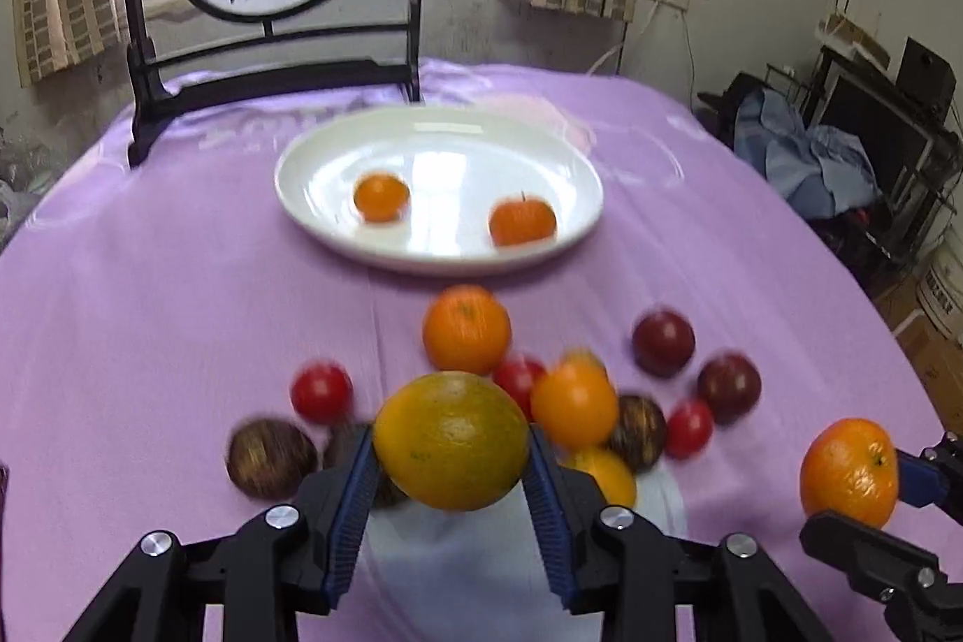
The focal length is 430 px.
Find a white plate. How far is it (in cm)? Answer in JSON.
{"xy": [460, 159], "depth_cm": 37.5}
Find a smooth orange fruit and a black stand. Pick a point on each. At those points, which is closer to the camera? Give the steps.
Smooth orange fruit: pixel (467, 329), depth ≈ 20.6 cm
Black stand: pixel (157, 105), depth ≈ 39.9 cm
Comparison: 20.6 < 39.9
Closer to the camera: smooth orange fruit
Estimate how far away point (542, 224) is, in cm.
26.3
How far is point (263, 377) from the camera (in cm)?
21.6
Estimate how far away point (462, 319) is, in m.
0.207
